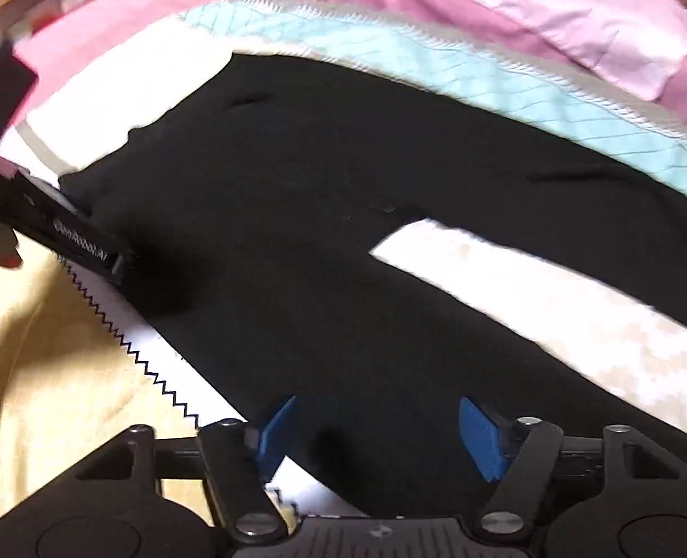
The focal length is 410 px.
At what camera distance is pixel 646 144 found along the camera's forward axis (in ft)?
0.94

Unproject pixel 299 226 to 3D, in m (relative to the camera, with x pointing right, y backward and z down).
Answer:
(-0.025, -0.239, -0.030)

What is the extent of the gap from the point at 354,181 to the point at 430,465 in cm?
20.5

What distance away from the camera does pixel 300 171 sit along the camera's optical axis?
0.30 m

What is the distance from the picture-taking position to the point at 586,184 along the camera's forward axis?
266 mm

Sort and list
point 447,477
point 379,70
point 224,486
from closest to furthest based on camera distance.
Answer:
point 224,486 → point 447,477 → point 379,70

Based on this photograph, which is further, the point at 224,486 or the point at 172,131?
the point at 172,131

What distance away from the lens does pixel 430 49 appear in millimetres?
393

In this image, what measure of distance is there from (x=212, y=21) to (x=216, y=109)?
0.26 meters

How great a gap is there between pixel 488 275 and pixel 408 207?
75 mm

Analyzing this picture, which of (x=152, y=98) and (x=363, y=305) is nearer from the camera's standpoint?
(x=363, y=305)

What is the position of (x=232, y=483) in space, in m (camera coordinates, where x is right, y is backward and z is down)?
(-0.021, -0.068, 0.037)

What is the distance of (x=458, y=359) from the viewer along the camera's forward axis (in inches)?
7.41

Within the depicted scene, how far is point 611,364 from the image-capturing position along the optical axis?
18.6 cm

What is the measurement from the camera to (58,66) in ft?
1.44

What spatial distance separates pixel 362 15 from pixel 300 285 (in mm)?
418

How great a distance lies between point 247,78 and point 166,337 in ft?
0.98

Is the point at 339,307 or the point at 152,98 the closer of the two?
the point at 339,307

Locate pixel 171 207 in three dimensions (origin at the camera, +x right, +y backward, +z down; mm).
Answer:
(-119, -268, -50)

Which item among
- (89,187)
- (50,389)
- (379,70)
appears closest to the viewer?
(50,389)

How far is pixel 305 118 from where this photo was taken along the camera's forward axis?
34.3 cm

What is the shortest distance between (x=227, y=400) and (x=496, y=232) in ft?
0.63

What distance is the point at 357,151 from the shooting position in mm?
313
